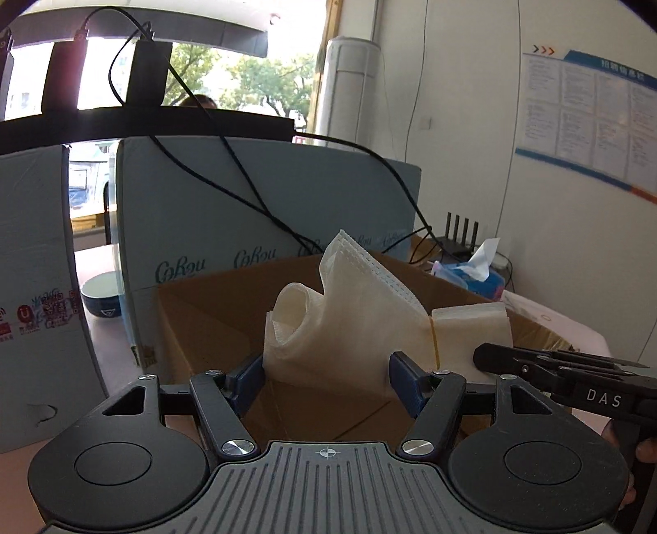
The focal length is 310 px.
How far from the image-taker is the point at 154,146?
216mm

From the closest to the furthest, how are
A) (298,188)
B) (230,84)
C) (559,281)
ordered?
1. (298,188)
2. (559,281)
3. (230,84)

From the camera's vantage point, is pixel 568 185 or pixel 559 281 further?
pixel 559 281

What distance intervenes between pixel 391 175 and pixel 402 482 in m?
0.45

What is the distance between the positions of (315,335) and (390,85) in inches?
87.41

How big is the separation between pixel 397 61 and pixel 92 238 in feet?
7.26

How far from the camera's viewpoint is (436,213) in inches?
72.81

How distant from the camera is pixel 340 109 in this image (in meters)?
1.58

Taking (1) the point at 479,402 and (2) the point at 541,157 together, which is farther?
(2) the point at 541,157

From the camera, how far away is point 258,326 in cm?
34.1

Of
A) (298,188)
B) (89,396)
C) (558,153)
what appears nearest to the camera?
(89,396)

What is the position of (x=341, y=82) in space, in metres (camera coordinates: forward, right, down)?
(1.505, 0.069, -1.175)

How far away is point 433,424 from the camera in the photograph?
70 mm

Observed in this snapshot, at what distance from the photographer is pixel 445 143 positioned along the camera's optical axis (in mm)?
1691

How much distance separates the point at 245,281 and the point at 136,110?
210mm

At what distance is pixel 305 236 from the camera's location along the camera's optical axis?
0.37m

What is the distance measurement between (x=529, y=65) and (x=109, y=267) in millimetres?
2180

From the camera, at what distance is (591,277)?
1275mm

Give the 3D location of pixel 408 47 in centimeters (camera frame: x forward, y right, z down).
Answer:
(161.6, 54.9, -164.8)

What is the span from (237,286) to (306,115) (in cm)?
324.8

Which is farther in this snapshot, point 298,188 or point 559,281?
point 559,281

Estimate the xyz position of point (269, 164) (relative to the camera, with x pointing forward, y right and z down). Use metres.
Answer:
(0.304, -0.064, -0.127)

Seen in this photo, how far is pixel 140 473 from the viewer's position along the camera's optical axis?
0.05 meters
